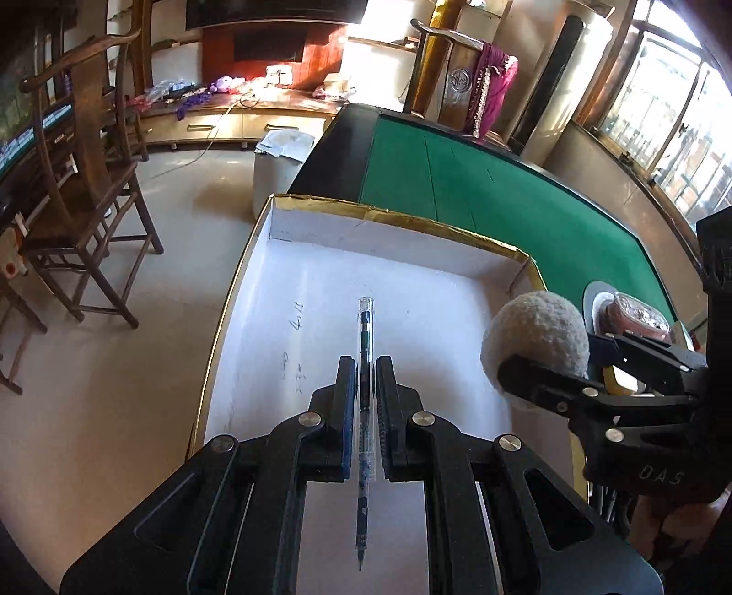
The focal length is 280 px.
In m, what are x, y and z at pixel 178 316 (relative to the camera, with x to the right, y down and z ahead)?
(-0.711, 0.064, 0.921)

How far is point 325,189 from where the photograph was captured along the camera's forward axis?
0.899 ft

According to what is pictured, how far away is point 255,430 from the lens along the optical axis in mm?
131

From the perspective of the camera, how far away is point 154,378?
2.531 ft

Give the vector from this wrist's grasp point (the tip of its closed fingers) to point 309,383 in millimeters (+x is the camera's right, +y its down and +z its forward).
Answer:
(-31, 14, 26)

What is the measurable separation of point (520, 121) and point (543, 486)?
6.831 feet

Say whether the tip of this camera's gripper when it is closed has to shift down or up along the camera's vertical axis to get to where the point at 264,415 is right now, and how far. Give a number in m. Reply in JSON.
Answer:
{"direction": "down", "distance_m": 0.028}

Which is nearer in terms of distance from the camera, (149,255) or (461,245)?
(461,245)

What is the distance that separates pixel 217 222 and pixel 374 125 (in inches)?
43.08

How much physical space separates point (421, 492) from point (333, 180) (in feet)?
0.956

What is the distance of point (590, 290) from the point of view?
291 millimetres

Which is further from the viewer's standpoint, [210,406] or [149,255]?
[149,255]

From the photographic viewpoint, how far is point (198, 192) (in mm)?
1307

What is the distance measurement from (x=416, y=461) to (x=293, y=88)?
2.228 meters

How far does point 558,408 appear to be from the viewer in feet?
0.299

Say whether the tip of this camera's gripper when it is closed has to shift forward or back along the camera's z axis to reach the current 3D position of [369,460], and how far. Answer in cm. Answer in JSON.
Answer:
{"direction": "back", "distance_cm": 3.2}

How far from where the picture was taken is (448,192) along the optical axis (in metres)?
0.326

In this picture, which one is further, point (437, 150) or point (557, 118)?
point (557, 118)

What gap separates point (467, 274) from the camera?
23.6 centimetres

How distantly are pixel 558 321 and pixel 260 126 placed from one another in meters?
1.888

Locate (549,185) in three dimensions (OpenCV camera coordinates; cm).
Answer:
(39.3, -23.9, 46.3)

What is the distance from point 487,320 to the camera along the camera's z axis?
21.7 cm

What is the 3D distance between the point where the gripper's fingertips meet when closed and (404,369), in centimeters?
5.4

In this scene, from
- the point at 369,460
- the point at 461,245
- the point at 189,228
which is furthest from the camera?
the point at 189,228

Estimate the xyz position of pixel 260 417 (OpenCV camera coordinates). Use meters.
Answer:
(-0.056, 0.064, 0.137)

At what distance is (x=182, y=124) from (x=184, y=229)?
36.76 inches

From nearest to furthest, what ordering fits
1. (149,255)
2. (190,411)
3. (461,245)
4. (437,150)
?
(461,245) < (437,150) < (190,411) < (149,255)
